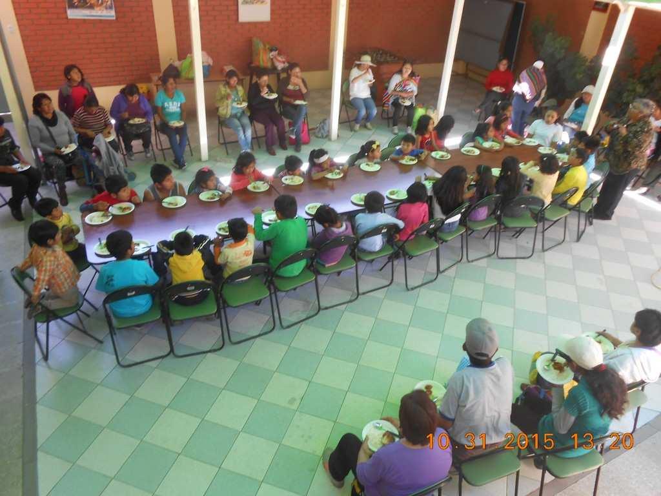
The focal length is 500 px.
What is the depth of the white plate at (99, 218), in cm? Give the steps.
Edges: (83, 219), (112, 217)
Physical span ~ 28.4 cm
Span in the image = sqrt((112 - 83)**2 + (219 - 217)**2) = 29 px
Depth = focal length * physical span / span in the image = 500 * 28.4 / 29 = 489.7 cm
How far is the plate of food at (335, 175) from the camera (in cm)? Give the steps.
Edges: (325, 177), (343, 171)
Physical span ~ 23.3 cm
Span in the image = sqrt((343 - 325)**2 + (177 - 171)**2) = 19 px
Depth = focal length * physical span / span in the image = 500 * 23.3 / 19 = 613.2 cm
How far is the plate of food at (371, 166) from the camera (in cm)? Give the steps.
Edges: (359, 166), (381, 167)
Physical span ~ 27.6 cm
Span in the image = sqrt((381 - 359)**2 + (167 - 166)**2) = 22 px
Depth = focal length * physical span / span in the image = 500 * 27.6 / 22 = 627.3 cm
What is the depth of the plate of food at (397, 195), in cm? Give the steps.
Edges: (385, 195), (406, 195)
Physical span ~ 24.9 cm
Span in the image = 406 - 385 = 21 px
Depth = focal length * physical span / span in the image = 500 * 24.9 / 21 = 592.9 cm
